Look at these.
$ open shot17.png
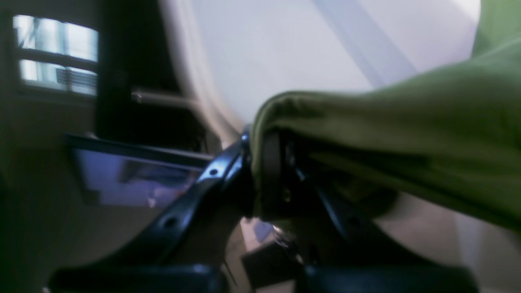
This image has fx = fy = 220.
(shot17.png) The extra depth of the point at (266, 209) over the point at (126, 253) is 4 centimetres.
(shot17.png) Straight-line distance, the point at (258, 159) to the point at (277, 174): 1 centimetre.
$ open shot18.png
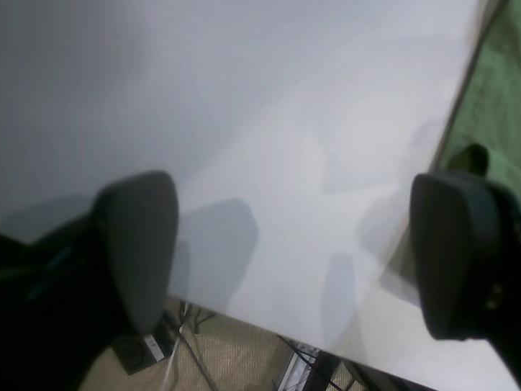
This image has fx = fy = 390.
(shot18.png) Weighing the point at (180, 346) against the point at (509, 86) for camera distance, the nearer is the point at (509, 86).
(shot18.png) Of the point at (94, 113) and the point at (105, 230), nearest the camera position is the point at (105, 230).
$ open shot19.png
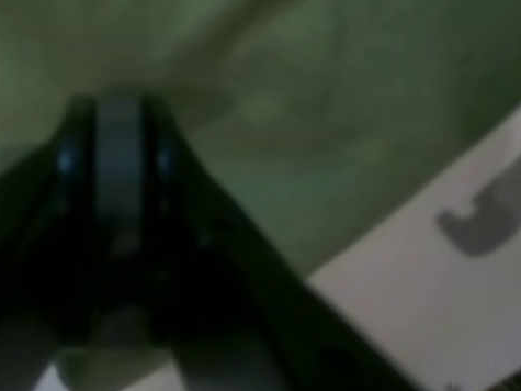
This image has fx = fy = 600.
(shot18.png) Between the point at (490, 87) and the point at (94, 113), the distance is 20 centimetres.
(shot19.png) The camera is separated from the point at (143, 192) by 9 centimetres.
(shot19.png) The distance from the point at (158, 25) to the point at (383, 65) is 5 centimetres.
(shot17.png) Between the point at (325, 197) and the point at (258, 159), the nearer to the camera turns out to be the point at (325, 197).
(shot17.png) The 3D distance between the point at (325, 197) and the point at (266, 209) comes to 3 centimetres.
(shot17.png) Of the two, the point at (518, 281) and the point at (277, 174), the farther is the point at (518, 281).
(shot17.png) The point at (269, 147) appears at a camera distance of 10 centimetres.
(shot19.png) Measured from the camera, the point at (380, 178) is 14 centimetres away.
